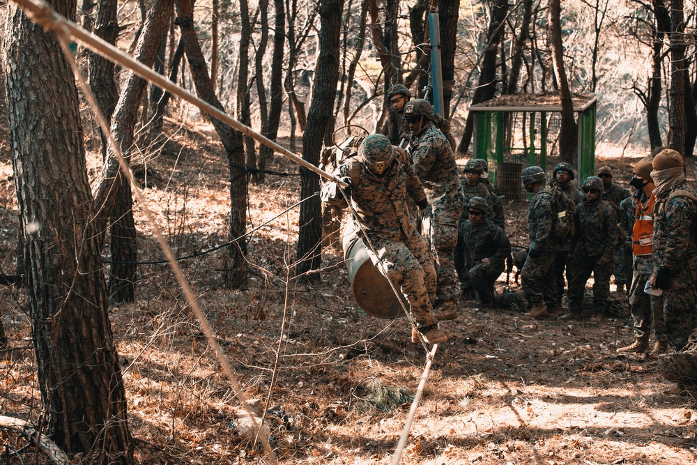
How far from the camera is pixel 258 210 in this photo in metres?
14.8

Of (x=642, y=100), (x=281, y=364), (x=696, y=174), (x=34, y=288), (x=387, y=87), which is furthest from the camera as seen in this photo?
(x=642, y=100)

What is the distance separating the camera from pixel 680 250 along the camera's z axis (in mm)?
5922

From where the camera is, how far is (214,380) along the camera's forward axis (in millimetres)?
6121

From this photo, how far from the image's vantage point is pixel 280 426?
18.2 feet

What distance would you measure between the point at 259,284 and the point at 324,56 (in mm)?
3440

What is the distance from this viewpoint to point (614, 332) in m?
8.34

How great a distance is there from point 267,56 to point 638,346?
32.0 meters

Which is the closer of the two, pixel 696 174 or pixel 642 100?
pixel 696 174

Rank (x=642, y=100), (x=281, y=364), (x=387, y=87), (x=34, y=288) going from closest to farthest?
(x=34, y=288) < (x=281, y=364) < (x=387, y=87) < (x=642, y=100)

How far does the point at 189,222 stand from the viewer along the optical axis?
13.5 metres

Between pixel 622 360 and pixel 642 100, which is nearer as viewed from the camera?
pixel 622 360

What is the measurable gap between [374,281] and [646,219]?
113 inches

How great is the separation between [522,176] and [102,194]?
5.96m

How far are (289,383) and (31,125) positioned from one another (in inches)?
132

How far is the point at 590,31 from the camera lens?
28453 mm

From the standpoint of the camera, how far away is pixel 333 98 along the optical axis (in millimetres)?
9820

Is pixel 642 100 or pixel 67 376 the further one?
pixel 642 100

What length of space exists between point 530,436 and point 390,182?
2630mm

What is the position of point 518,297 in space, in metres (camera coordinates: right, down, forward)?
(2.39, 0.91, 9.54)

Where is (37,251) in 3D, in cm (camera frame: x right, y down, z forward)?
(-194, 12, 423)

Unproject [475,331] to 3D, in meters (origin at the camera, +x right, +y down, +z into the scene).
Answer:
(1.55, 1.21, 8.25)

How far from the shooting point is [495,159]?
17.2m
